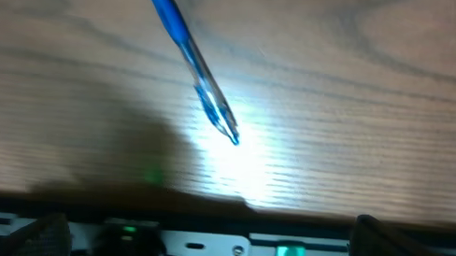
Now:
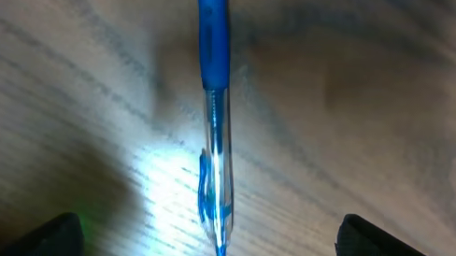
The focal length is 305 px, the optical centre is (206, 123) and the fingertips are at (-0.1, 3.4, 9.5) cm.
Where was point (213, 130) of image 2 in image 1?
[193, 67]
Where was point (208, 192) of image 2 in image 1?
[208, 104]
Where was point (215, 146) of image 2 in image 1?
[198, 75]
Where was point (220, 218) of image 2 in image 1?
[223, 117]
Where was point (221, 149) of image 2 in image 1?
[203, 75]
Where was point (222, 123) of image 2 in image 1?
[196, 60]
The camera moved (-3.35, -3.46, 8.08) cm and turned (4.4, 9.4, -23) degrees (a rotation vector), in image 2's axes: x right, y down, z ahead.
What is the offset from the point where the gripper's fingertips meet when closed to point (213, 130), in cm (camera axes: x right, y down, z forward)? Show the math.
Match in image 1: (193, 67)
Lens distortion: small
Corrected for the turn = (193, 67) rotated by (-4.4, -9.4, 23) degrees = (162, 79)
Shift in x = 162 - 213 = -51 px
Pixels from centre = 162 - 206 = -44 px
Depth = (focal length * move right - pixels from centre * move ahead) / shift = (305 * (-3.35) - (-44) * 8.08) / (-51) = (-1021.75 - (-355.52)) / (-51) = -666.23 / (-51) = 13.1 cm
Right of the camera = (x - centre x) * depth / focal length = (213 - 206) * 13.1 / 305 = 0.3 cm
Down from the camera = (y - centre y) * depth / focal length = (130 - 123) * 13.1 / 305 = 0.3 cm
From the fingertips = (right, down, depth) - fingertips = (0.3, 0.3, 13.1) - (-0.1, 3.4, 9.5) = (0.4, -3.1, 3.6) cm
If I closed now, would that point be between the fingertips? no
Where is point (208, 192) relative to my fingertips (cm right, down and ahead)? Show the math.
Match in image 1: (208, 104)
Lens distortion: small
Corrected for the turn = (208, 104) rotated by (-4.4, -9.4, 23) degrees = (162, 119)
Shift in y = 119 - 192 = -73 px
Pixels from centre = 119 - 123 = -4 px
Depth = (focal length * move down - pixels from centre * move ahead) / shift = (305 * (-3.46) - (-4) * 8.08) / (-73) = (-1055.3 - (-32.32)) / (-73) = -1022.98 / (-73) = 14.0 cm
Right of the camera = (x - centre x) * depth / focal length = (208 - 206) * 14.0 / 305 = 0.1 cm
Down from the camera = (y - centre y) * depth / focal length = (192 - 123) * 14.0 / 305 = 3.2 cm
From the fingertips = (right, down, depth) - fingertips = (0.1, 3.2, 14.0) - (-0.1, 3.4, 9.5) = (0.2, -0.2, 4.5) cm
If I closed now, would that point be between the fingertips? no
